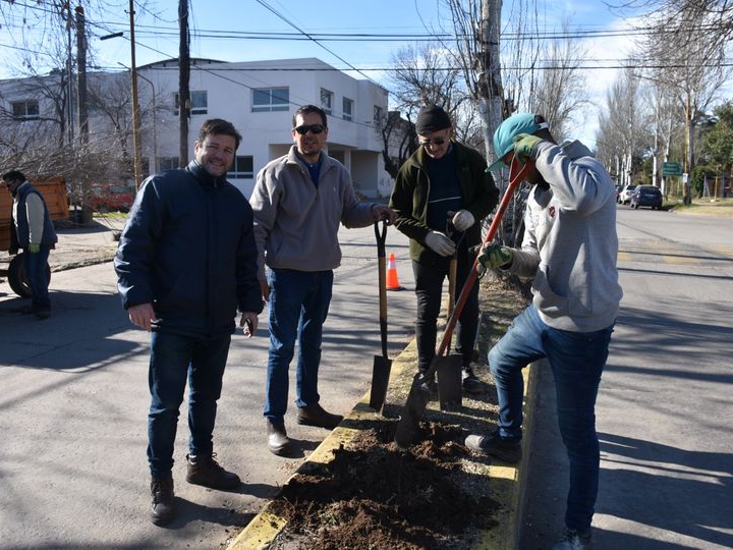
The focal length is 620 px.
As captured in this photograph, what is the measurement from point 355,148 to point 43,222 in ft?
115

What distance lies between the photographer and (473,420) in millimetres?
3773

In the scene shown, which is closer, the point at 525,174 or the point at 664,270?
the point at 525,174

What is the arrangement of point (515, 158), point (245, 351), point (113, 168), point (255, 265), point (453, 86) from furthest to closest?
point (453, 86), point (113, 168), point (245, 351), point (255, 265), point (515, 158)

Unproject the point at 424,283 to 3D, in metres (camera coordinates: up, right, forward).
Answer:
(-0.06, 0.39, 4.13)

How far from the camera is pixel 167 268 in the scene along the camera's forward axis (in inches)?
118

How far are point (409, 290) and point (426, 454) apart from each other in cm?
627

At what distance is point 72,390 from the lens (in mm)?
5001

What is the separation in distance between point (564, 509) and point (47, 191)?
28.7 feet

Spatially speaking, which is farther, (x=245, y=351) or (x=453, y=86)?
(x=453, y=86)

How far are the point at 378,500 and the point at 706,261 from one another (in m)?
12.2

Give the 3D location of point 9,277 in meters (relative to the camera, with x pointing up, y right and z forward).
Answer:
(-0.03, -4.94, 8.64)

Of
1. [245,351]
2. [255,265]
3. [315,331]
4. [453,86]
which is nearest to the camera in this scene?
[255,265]

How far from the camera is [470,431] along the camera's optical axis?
361cm

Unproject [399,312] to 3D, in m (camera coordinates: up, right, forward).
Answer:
(-0.48, 0.43, 7.99)

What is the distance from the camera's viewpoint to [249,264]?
3.30m

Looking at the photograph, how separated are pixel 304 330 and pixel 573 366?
1837 millimetres

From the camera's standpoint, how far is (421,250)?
4122 mm

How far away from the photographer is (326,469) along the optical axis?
315cm

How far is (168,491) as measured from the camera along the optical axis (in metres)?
3.08

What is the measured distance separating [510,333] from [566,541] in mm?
965

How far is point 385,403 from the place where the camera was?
13.1 ft

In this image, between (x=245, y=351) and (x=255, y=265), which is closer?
(x=255, y=265)
